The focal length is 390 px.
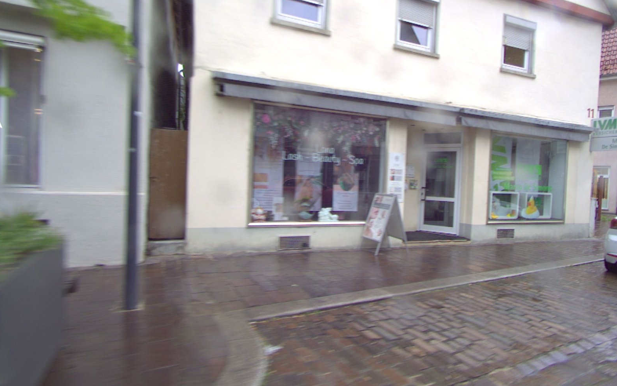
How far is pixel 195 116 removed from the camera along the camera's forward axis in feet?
21.6

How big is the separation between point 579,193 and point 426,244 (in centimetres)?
550

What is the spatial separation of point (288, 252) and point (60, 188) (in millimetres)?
3676

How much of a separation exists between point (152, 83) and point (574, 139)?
10.6 meters

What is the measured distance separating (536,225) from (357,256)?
5365 mm

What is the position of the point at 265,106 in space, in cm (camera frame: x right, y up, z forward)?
(-80, 153, 718)

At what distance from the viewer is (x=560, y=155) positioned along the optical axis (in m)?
10.1

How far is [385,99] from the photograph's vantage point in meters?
7.73

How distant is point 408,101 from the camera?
7.82 metres

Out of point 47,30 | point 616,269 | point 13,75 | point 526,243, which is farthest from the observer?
point 526,243

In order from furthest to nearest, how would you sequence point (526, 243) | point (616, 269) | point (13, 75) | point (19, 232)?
point (526, 243) → point (616, 269) → point (13, 75) → point (19, 232)

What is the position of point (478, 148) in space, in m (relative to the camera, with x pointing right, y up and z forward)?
(3.99, 1.00, 8.92)

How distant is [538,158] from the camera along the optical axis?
36.6 ft

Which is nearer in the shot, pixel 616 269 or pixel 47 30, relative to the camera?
pixel 47 30

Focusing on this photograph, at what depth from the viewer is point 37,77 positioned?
18.0 feet

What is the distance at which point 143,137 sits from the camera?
6.48m

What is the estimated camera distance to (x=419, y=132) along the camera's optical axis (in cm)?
980

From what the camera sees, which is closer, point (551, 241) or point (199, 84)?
point (199, 84)

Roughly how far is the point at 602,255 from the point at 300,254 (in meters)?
5.28

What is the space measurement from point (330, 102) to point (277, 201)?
6.73 ft

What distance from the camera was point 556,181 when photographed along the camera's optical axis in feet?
33.4

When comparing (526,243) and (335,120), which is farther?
(526,243)

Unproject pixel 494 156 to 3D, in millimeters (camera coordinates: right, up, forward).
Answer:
(4767, 892, 9674)
